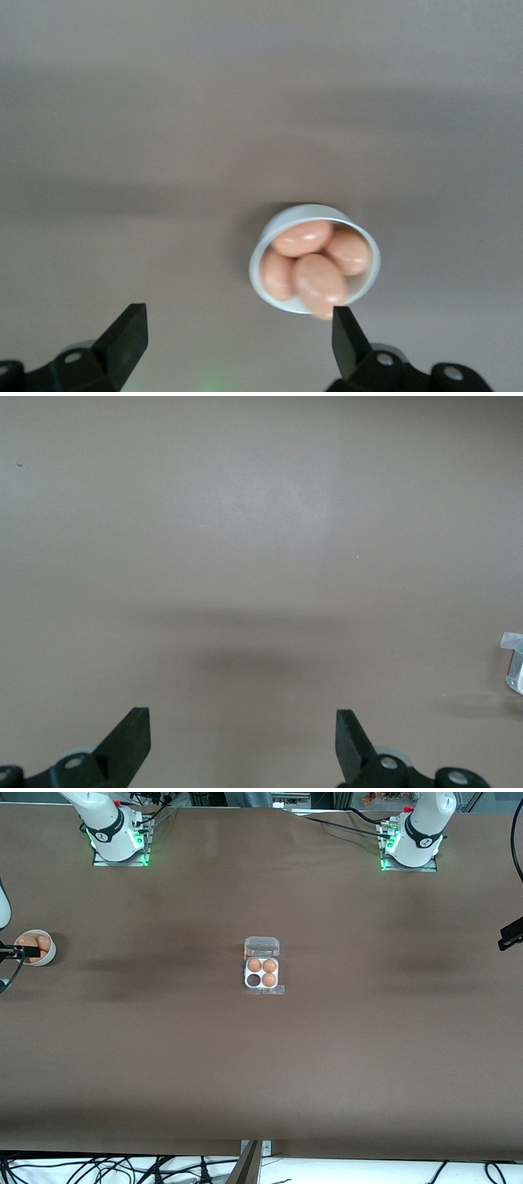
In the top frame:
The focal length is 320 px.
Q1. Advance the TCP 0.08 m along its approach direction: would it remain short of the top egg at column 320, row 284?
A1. Yes.

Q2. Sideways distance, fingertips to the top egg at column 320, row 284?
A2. 0.061 m right.

